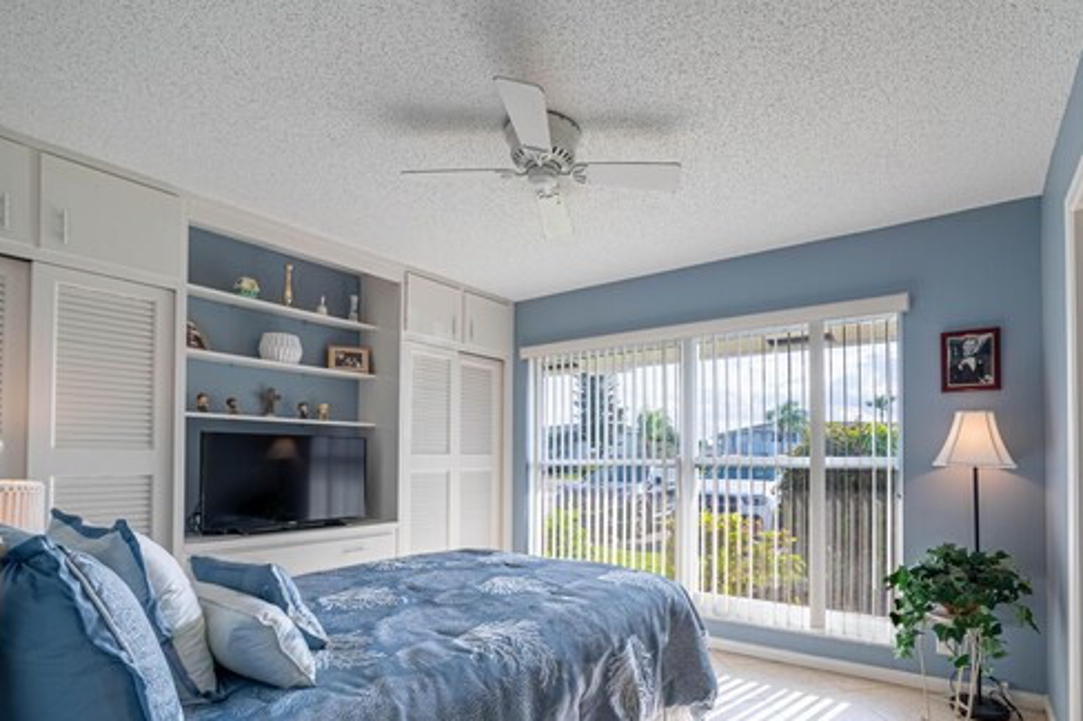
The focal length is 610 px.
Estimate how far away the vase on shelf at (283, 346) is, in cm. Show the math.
Edge pixels: (257, 348), (303, 348)
Actual size: about 27.0 cm
Size in pixels = 303 - 257 = 46 px
Depth = focal length * actual size / size in pixels = 610 * 27.0 / 46 = 358.0 cm
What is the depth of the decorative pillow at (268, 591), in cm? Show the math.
Edge pixels: (190, 556), (329, 640)
Actual size: about 42.9 cm
Size in pixels = sqrt((329 - 190)^2 + (640 - 556)^2) = 162 px
Depth = focal length * actual size / size in pixels = 610 * 42.9 / 162 = 161.5 cm
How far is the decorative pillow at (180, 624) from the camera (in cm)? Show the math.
Edge pixels: (159, 543), (206, 696)
Actual size: about 33.9 cm
Size in pixels = sqrt((206 - 159)^2 + (696 - 543)^2) = 160 px
Depth = focal length * actual size / size in pixels = 610 * 33.9 / 160 = 129.2 cm
